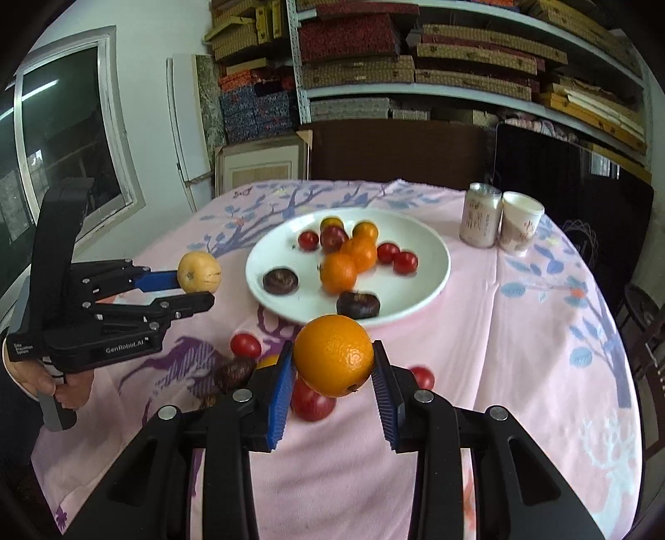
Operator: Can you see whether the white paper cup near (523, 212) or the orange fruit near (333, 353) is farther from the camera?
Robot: white paper cup
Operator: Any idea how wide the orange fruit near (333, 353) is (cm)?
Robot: 3.6
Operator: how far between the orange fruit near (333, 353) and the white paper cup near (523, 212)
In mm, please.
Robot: 349
